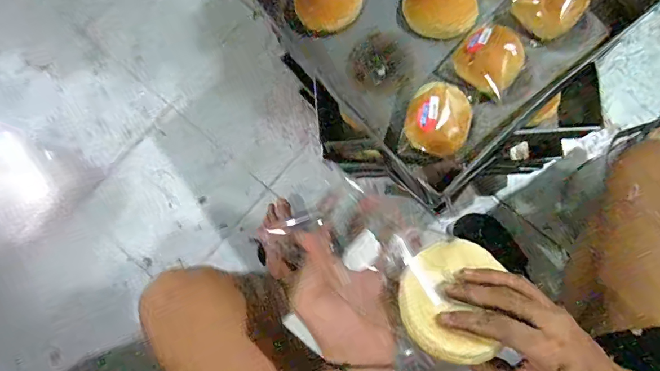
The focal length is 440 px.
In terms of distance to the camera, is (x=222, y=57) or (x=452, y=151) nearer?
(x=452, y=151)

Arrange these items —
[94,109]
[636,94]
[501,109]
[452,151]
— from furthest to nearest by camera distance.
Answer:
[94,109]
[636,94]
[501,109]
[452,151]

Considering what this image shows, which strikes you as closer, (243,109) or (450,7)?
(450,7)

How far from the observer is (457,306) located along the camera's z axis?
1.144 feet

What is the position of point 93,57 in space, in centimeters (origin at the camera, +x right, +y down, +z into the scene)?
(-59.7, -32.8, 117.0)

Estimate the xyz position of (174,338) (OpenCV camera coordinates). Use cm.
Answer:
(-13.9, 13.8, 41.3)

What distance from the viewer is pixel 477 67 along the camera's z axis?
56.2cm

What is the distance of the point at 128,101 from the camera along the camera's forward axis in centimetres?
111.6

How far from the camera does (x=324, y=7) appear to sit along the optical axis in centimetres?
64.0

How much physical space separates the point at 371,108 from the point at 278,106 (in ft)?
1.538

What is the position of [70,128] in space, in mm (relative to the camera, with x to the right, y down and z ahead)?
(-609, -137, 1093)

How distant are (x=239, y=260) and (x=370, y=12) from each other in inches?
23.95

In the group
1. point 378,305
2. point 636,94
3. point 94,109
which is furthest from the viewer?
point 94,109

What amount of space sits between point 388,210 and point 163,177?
0.522m

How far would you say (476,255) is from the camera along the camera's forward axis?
380 millimetres

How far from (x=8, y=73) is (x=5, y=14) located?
173 millimetres

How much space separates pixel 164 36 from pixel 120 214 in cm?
46.7

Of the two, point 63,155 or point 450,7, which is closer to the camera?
point 450,7

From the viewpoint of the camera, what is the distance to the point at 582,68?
605mm

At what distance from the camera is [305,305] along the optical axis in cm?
35.6

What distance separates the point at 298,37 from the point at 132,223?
628mm

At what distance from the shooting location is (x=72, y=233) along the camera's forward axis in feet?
3.314

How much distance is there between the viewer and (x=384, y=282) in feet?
1.336
